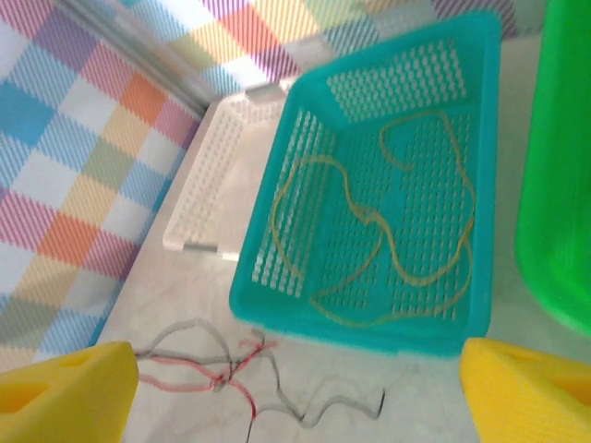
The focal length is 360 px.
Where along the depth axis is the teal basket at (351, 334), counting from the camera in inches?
11.9 inches
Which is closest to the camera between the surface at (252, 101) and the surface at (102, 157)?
the surface at (252, 101)
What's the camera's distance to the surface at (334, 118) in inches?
21.1 inches
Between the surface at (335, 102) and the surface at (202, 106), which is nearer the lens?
the surface at (335, 102)
